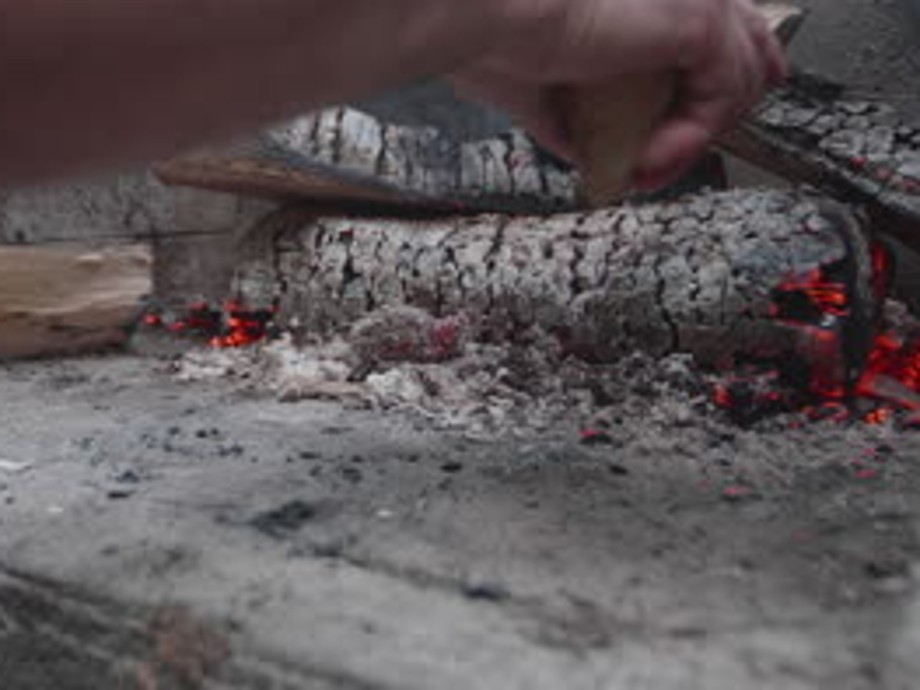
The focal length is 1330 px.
Depth reading at the charred log at <585, 278>?
Answer:
0.635 m.
What's the real length of the charred log at <585, 278>, longest dimension?
Answer:
0.300 m.
